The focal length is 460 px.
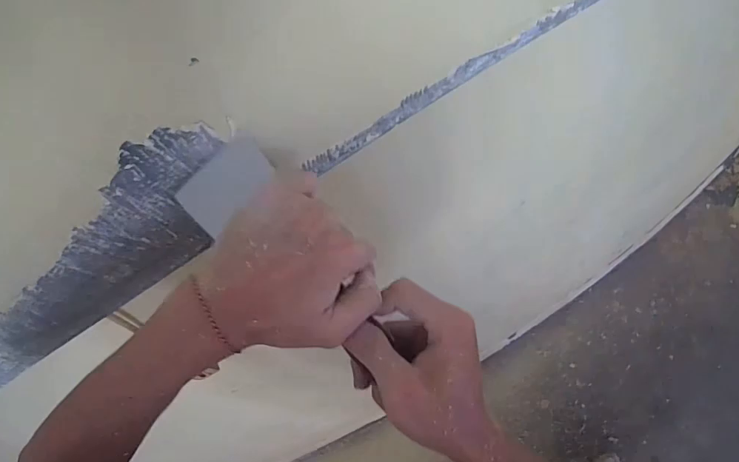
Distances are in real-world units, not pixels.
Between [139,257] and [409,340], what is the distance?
0.205 meters

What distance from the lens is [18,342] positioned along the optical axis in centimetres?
32.1

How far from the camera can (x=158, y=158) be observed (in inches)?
10.08

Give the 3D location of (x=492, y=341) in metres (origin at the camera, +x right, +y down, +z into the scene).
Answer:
(0.347, 0.317, 1.239)

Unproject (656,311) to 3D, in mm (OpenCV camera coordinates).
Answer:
(928, 283, 1256)

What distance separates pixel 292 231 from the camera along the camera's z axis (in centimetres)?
24.6

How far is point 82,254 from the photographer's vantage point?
283 mm

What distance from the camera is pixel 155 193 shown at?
275mm

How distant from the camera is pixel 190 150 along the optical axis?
26.4 centimetres

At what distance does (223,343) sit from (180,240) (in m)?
0.107

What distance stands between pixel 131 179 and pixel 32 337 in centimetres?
21.9

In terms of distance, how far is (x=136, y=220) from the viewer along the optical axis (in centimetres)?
28.5

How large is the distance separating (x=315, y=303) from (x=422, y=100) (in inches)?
6.51

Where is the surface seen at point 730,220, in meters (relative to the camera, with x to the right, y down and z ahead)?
(1.265, 0.001, 1.230)

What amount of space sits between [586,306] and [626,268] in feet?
0.614

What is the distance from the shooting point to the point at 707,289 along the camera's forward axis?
117.2 centimetres

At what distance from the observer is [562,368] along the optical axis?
131.5 cm
